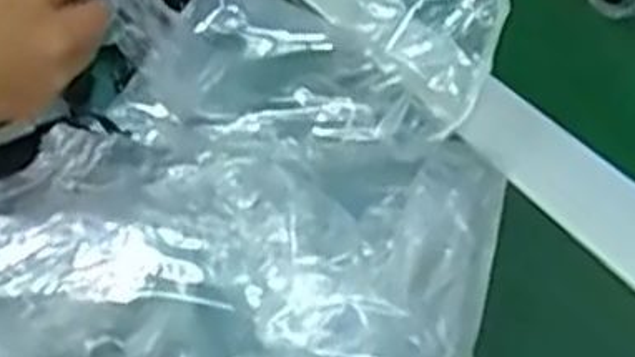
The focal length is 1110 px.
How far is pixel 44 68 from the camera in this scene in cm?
49.5

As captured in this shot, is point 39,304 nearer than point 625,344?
Yes

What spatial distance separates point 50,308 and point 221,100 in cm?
23.3

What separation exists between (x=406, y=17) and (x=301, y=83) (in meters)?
0.07

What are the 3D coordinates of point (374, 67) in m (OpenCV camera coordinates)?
(0.034, -0.066, 0.667)

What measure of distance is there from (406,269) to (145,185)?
144 mm

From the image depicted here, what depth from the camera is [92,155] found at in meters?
0.57

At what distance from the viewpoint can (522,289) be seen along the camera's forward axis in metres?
0.62

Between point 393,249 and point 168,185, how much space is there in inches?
4.56

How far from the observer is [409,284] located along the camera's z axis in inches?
18.44

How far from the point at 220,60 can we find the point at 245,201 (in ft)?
0.42

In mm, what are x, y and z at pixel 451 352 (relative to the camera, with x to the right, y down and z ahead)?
(52, 68, 436)

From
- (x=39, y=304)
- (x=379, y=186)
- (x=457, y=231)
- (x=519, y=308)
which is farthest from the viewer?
(x=519, y=308)

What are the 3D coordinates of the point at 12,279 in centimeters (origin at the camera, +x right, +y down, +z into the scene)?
(-12.4, 4.1, 44.5)

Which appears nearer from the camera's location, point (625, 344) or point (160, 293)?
point (160, 293)

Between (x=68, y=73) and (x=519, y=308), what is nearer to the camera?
(x=68, y=73)

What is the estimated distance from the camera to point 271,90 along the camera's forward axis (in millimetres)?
665

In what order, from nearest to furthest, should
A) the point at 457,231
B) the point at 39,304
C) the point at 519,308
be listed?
the point at 39,304 < the point at 457,231 < the point at 519,308

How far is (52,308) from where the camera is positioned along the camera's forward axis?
44.0cm

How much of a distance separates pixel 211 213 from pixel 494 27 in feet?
0.66

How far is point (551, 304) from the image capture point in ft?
2.07

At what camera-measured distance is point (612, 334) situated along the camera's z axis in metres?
0.65

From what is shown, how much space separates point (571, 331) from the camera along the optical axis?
25.20 inches
